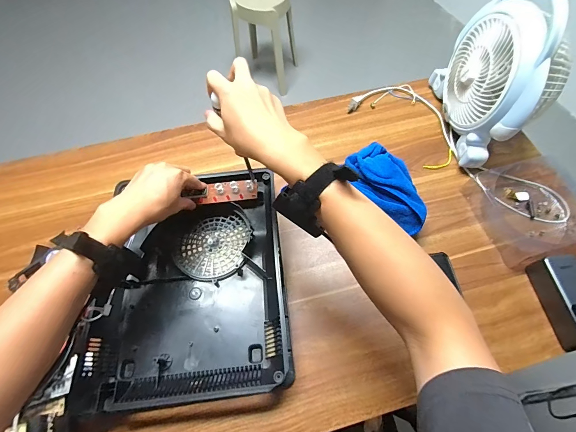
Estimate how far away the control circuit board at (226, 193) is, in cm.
52.3
